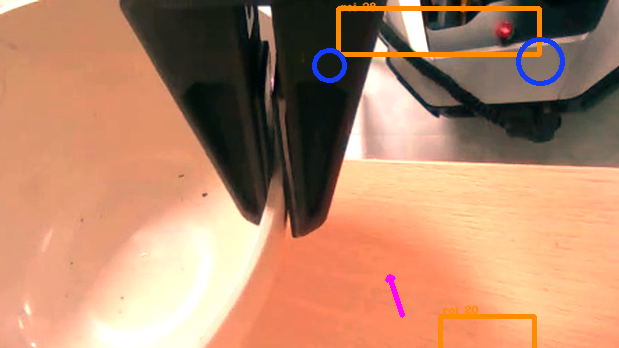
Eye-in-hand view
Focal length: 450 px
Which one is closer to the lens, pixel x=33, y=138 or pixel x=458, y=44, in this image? pixel x=33, y=138
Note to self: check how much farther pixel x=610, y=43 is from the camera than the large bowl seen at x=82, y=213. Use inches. 17.8
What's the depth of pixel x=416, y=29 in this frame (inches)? 31.0
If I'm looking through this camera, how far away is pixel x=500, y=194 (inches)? 5.3
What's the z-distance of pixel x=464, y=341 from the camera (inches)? 5.3
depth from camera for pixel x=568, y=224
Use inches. 4.8
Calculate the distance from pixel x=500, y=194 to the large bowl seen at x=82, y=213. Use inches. 5.7
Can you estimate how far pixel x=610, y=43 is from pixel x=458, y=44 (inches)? 8.4
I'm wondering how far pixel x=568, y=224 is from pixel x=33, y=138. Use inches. 7.0
